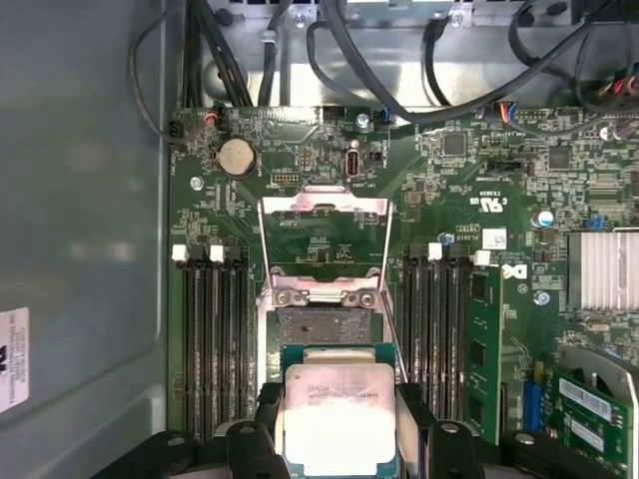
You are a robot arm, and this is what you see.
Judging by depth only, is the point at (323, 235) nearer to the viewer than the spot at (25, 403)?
No
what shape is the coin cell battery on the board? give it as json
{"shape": "round"}
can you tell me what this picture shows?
a gripper is holding a processor over a server motherboard with an open socket, memory slots and cables running along the top.
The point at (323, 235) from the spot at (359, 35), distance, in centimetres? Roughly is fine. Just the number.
12
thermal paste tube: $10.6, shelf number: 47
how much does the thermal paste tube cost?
it costs $10.6
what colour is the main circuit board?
the main circuit board is green.
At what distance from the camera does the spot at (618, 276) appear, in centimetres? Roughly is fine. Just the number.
21
